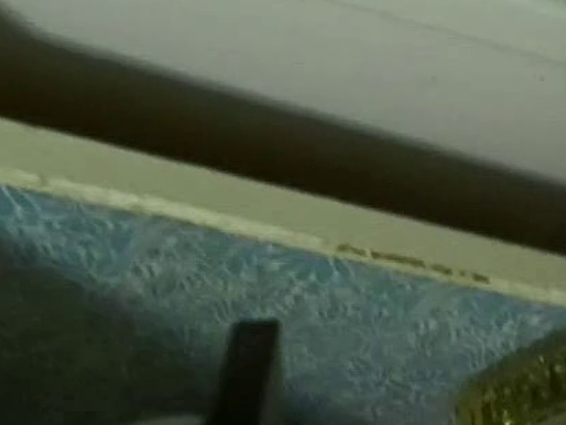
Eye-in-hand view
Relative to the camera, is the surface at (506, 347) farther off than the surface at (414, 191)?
no

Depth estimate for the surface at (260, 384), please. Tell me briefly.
Close to 13.4 centimeters.

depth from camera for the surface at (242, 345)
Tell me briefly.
It's about 14.5 centimeters away.

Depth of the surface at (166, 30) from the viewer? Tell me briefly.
About 40.0 centimeters from the camera.

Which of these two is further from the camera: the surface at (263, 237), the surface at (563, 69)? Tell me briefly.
My answer is the surface at (563, 69).

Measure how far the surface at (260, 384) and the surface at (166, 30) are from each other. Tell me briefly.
Roughly 28.4 centimeters.

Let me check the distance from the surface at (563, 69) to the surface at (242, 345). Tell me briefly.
It's about 31.1 centimeters.

